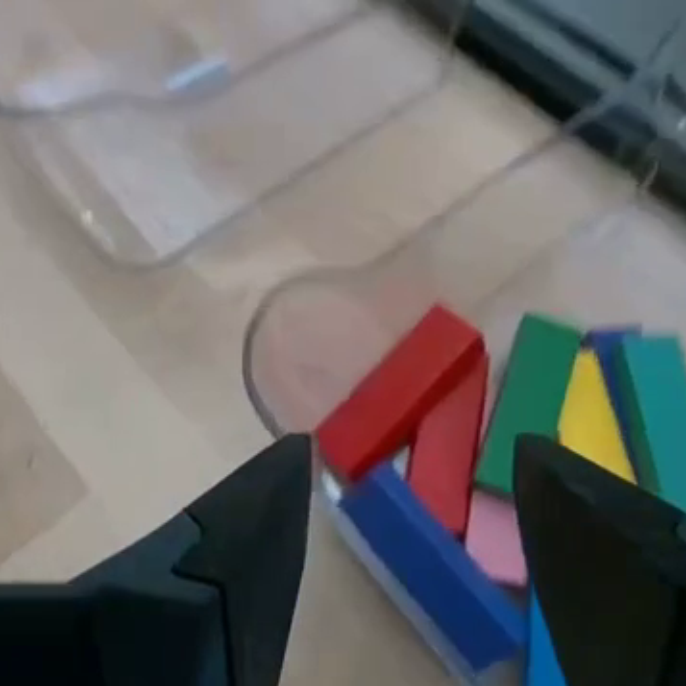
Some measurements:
- Sweeping your eyes across the image from right to left, which do you reach first, the green bar near 544,344 or the red bar near 369,425?
= the green bar
- If the wrist camera were aimed at the green bar near 544,344, which way should it pan to aim at the red bar near 369,425, right or left?
= left
